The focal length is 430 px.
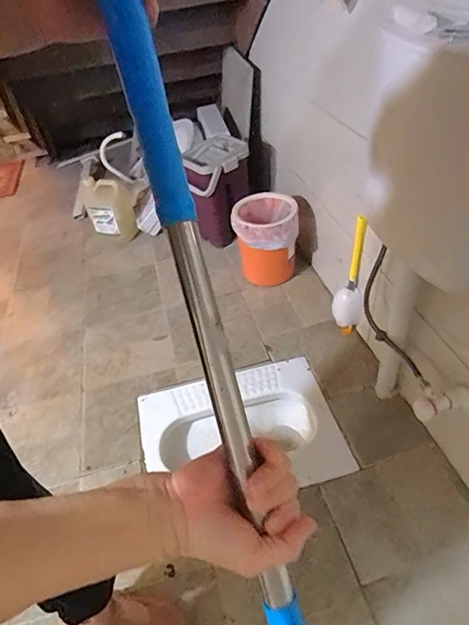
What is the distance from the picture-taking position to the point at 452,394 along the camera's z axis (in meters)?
0.90

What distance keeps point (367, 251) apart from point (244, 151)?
68.2 cm

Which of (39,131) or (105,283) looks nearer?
(105,283)

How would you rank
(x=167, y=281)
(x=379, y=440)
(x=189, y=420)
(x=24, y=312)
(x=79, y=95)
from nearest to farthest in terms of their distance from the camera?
(x=379, y=440) → (x=189, y=420) → (x=24, y=312) → (x=167, y=281) → (x=79, y=95)

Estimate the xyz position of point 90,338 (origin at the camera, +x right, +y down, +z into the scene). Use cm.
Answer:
(-49.9, 9.1, 148.8)

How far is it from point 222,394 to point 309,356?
104.1 cm

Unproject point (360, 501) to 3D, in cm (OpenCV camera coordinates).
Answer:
(29.7, 44.5, 100.8)

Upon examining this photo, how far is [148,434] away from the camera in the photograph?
3.989 feet

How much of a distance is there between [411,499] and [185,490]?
0.86 m

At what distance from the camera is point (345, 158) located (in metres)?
1.13

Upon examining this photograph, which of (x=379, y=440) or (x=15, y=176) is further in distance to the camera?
(x=15, y=176)

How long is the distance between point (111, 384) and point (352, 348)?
2.500 feet

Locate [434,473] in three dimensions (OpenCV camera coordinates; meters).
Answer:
(0.480, 0.385, 1.026)

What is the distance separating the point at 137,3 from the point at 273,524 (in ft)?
1.33

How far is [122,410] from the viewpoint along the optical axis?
4.165 feet

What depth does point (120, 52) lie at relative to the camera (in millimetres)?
324

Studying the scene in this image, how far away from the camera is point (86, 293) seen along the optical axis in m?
1.68

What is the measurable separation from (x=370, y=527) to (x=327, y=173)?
96.6 cm

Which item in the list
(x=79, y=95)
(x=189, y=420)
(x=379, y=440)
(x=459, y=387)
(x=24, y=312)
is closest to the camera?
(x=459, y=387)

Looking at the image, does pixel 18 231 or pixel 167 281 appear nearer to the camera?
pixel 167 281

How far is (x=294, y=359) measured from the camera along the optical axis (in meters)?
1.35

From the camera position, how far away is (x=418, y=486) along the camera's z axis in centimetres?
101.0

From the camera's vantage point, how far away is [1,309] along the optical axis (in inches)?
62.93
